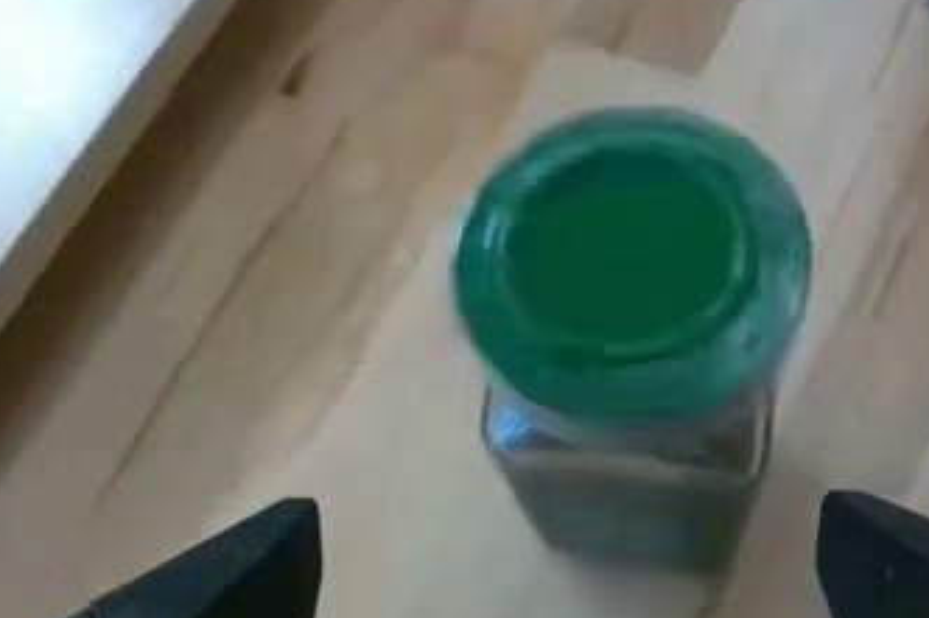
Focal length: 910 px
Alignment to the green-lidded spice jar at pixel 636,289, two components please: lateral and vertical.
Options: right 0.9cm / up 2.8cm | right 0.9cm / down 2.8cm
right 0.9cm / up 2.8cm
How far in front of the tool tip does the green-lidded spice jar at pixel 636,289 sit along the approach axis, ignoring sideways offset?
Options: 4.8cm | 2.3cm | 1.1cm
1.1cm
